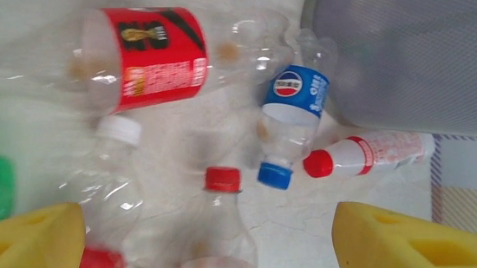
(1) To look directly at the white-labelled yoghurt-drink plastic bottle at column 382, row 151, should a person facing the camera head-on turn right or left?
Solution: Left.
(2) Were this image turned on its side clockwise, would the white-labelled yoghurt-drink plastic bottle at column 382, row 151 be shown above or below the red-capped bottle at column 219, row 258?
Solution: Below.
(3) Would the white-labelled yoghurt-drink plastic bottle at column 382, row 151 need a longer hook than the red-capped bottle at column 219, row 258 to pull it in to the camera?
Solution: Yes.
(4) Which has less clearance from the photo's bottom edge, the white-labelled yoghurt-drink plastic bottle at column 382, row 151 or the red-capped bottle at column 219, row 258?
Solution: The red-capped bottle.
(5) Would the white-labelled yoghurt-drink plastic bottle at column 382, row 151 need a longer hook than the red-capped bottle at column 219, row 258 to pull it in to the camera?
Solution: Yes.
